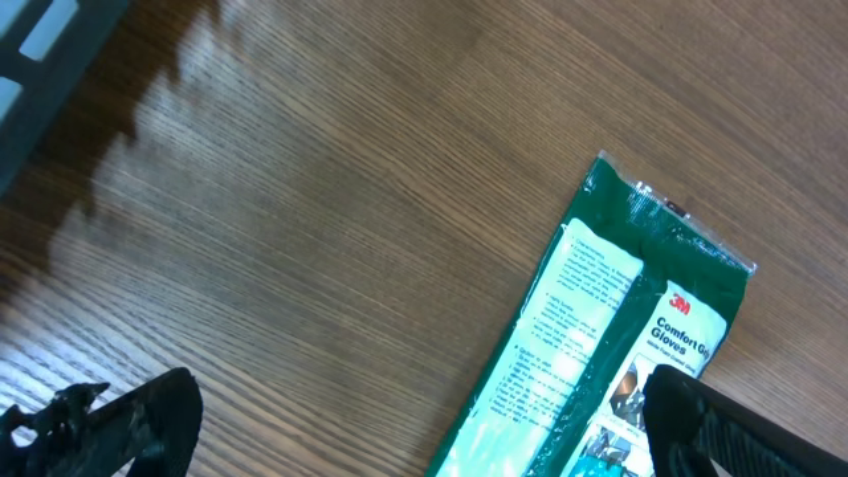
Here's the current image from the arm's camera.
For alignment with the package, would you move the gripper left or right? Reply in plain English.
Pretty sure it's right.

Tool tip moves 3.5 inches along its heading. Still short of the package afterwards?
yes

